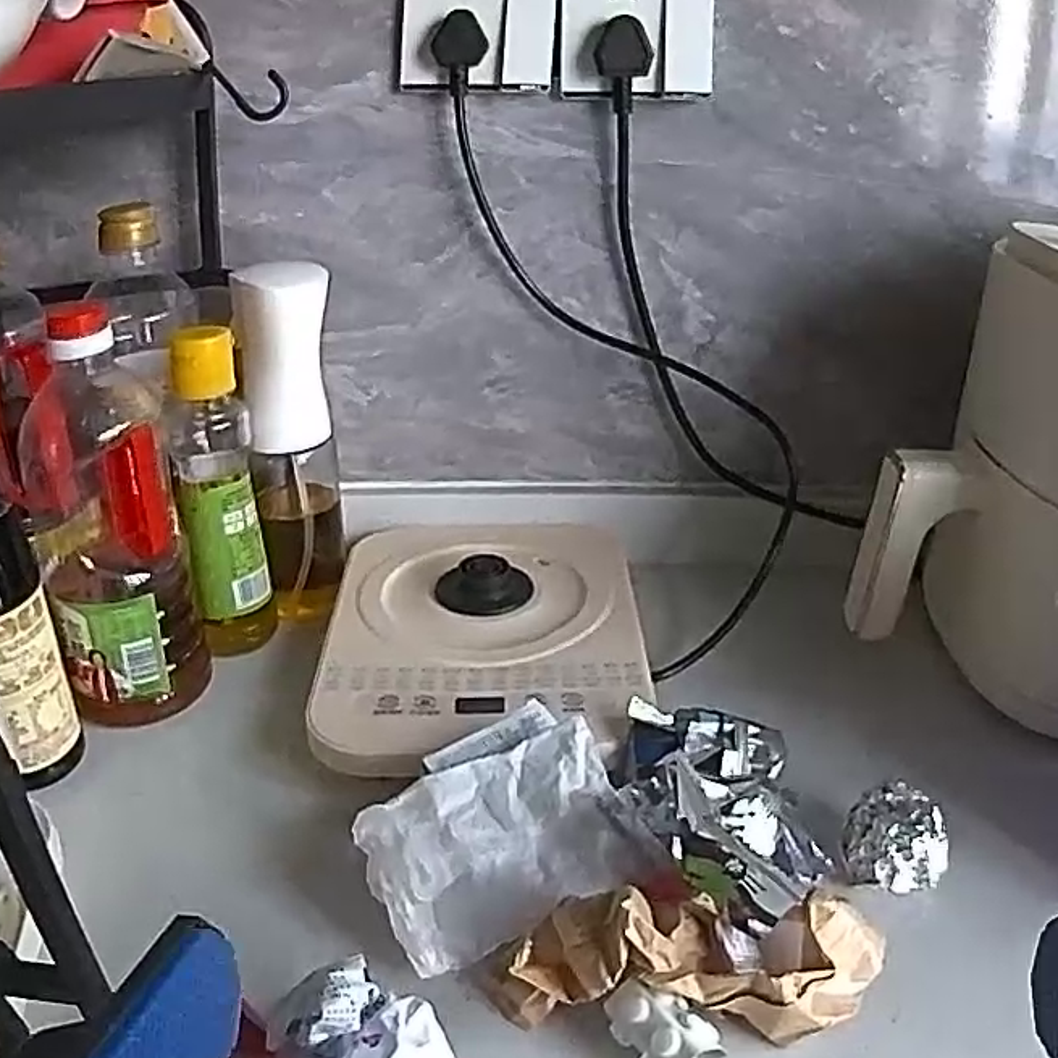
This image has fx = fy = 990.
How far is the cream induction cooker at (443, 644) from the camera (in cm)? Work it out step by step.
Real size ≈ 17.6 cm
Endpoints: (318, 664), (637, 615)
Size in pixels = sqrt((637 - 318)^2 + (664 - 615)^2) = 323 px
Distance = focal length * real size / size in pixels = 990 * 17.6 / 323 = 53.9 cm
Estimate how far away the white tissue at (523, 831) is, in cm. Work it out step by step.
Real size ≈ 10.3 cm
Endpoints: (381, 903), (611, 788)
Size in pixels = sqrt((611 - 381)^2 + (903 - 788)^2) = 257 px
Distance = focal length * real size / size in pixels = 990 * 10.3 / 257 = 39.7 cm
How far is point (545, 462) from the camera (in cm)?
63.1
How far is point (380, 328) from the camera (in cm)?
57.1
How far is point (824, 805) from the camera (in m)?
0.469
